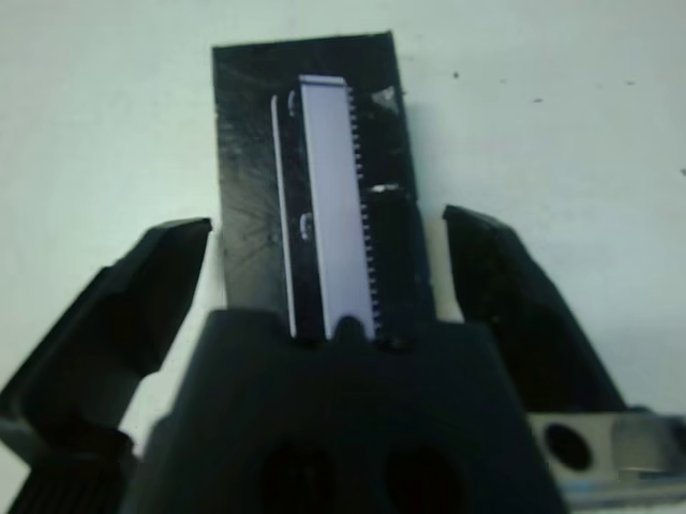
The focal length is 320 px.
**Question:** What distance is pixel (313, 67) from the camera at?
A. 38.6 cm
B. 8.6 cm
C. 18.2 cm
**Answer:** B. 8.6 cm

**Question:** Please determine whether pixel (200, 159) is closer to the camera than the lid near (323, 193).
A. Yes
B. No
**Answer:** B. No

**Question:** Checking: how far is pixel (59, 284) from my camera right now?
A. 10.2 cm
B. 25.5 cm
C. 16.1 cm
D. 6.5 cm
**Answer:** A. 10.2 cm

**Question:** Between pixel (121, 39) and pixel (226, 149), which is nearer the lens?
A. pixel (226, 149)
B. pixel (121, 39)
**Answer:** A. pixel (226, 149)

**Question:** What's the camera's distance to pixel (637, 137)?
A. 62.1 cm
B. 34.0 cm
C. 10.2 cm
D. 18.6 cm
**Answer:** C. 10.2 cm

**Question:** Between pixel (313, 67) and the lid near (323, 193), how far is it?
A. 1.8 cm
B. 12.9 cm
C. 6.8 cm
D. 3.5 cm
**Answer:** D. 3.5 cm

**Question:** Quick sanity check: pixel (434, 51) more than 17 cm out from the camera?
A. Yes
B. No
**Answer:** B. No

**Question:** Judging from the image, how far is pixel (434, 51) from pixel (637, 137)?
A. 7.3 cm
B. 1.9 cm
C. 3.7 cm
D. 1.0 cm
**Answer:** A. 7.3 cm

